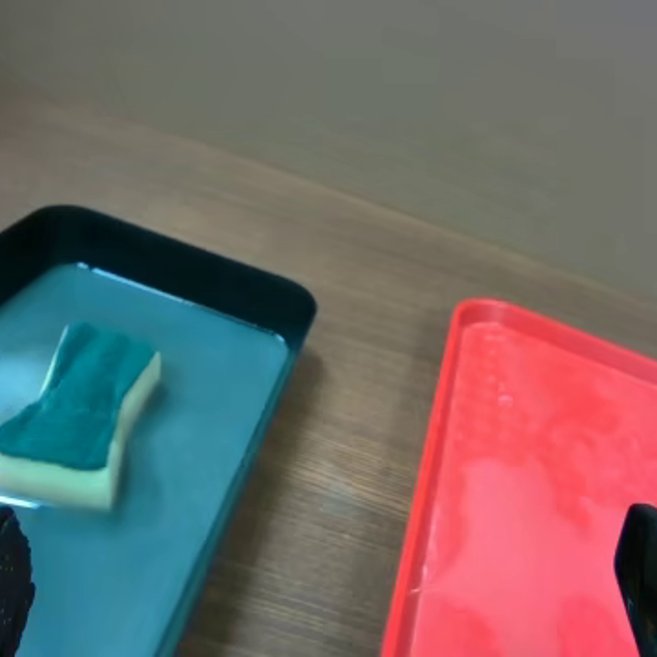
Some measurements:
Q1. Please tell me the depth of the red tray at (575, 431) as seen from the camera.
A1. 0.40 meters

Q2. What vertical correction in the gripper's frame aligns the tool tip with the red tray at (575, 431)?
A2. 0.16 meters down

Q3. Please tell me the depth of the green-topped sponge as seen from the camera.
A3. 0.25 meters

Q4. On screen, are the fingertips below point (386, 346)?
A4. yes

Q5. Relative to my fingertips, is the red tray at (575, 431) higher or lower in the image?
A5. higher

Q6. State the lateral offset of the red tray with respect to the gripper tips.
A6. 0.17 meters right

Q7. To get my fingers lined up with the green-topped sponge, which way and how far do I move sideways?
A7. 0.11 meters left

